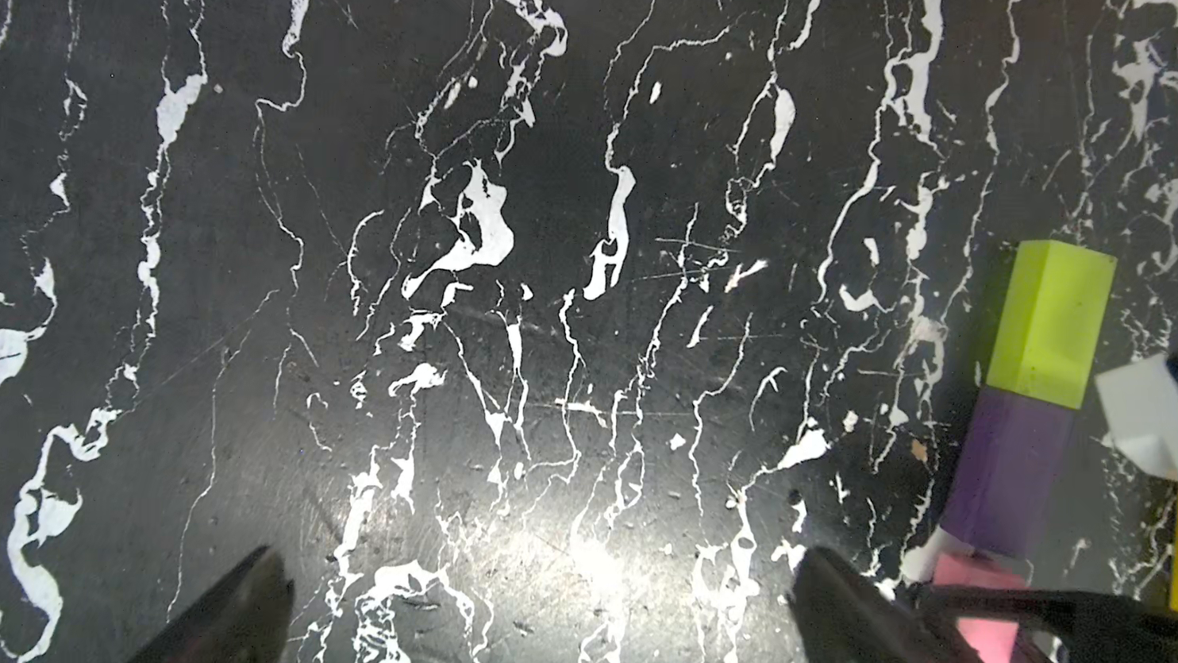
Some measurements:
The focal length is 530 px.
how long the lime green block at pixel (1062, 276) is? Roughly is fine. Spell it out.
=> two inches
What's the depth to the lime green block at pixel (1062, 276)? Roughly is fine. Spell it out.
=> eight inches
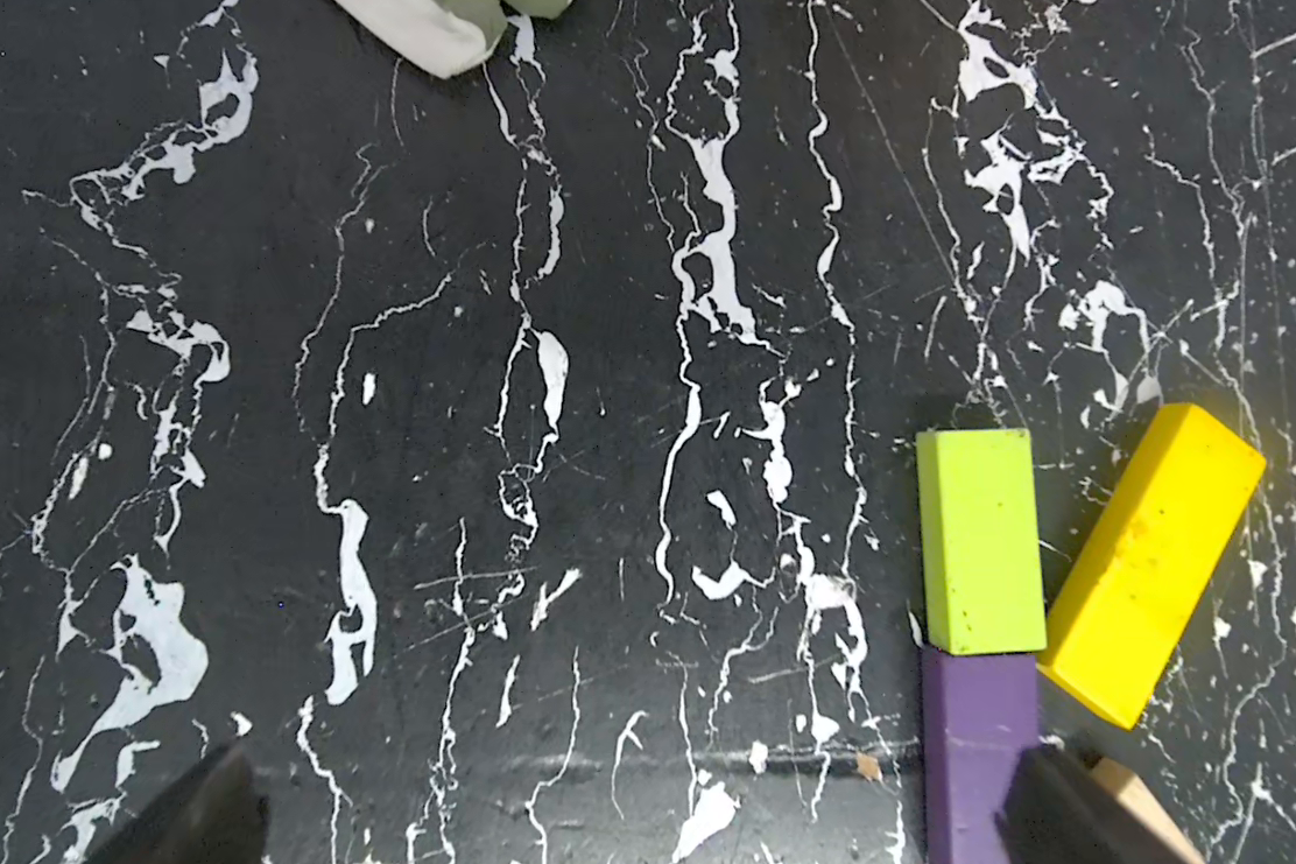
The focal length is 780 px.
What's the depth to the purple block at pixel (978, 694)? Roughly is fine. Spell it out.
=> nine inches
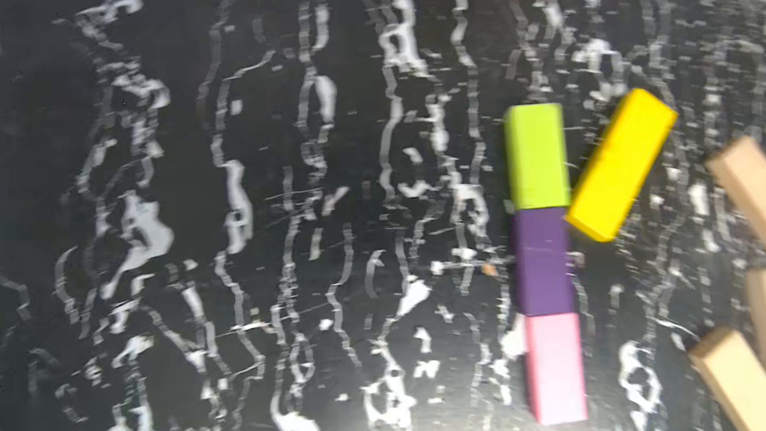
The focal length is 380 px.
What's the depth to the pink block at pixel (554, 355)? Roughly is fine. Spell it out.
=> nine inches
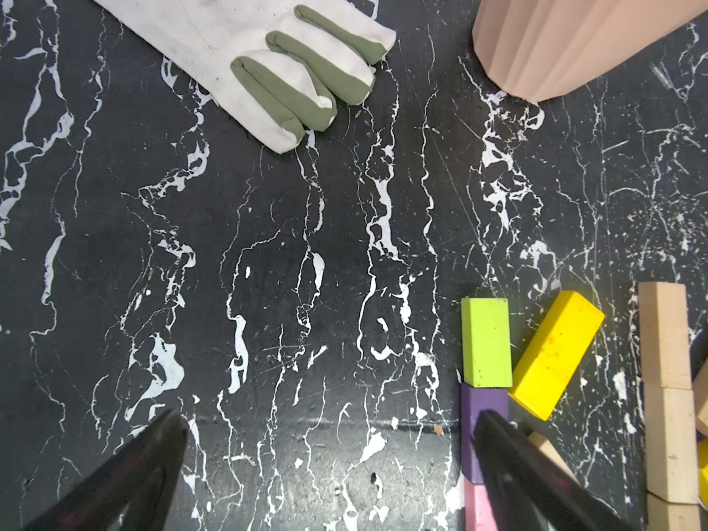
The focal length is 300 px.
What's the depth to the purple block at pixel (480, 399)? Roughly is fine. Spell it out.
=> eight inches
